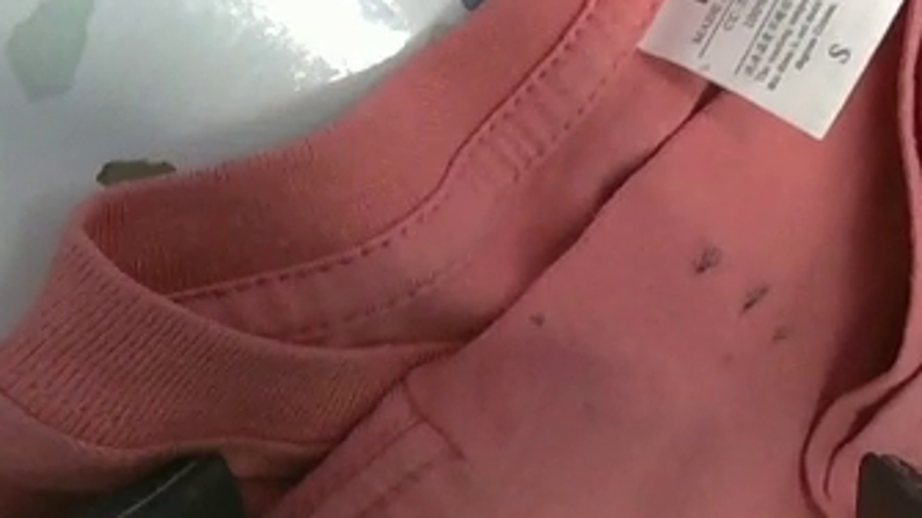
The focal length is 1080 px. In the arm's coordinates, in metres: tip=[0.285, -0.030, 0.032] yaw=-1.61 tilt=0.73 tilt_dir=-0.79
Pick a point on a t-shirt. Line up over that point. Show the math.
T-shirt: pixel (546, 345)
Where the gripper would land: (467, 413)
Error right in the picture ~ 0.015 m
Error up in the picture ~ 0.009 m
Picture right, in the arm's axes = (cos(yaw), sin(yaw)) = (cos(-1.61), sin(-1.61)) = (-0.039, -0.999)
Picture up, in the arm's axes = (-sin(yaw), cos(yaw)) = (0.999, -0.039)
Move = error right * picture right + error up * picture up = 0.015 * (-0.039, -0.999) + 0.009 * (0.999, -0.039) = (0.008, -0.015) m
New position = tip + move = (0.285, -0.030) + (0.008, -0.015) = (0.293, -0.045) m
Length of the move = sqrt(0.008**2 + (-0.015)**2) = 0.017 m
Lined up already (within 0.02 m)? 0.017 < 0.02, so yes
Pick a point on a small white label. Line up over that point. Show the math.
Small white label: pixel (774, 12)
Where the gripper would land: (467, 413)
Error right in the picture ~ 0.045 m
Error up in the picture ~ 0.061 m
Picture right, in the arm's axes = (cos(yaw), sin(yaw)) = (cos(-1.61), sin(-1.61)) = (-0.039, -0.999)
Picture up, in the arm's axes = (-sin(yaw), cos(yaw)) = (0.999, -0.039)
Move = error right * picture right + error up * picture up = 0.045 * (-0.039, -0.999) + 0.061 * (0.999, -0.039) = (0.059, -0.047) m
New position = tip + move = (0.285, -0.030) + (0.059, -0.047) = (0.344, -0.077) m
Length of the move = sqrt(0.059**2 + (-0.047)**2) = 0.075 m
Lined up already (within 0.02 m)? 0.075 >= 0.02, so no
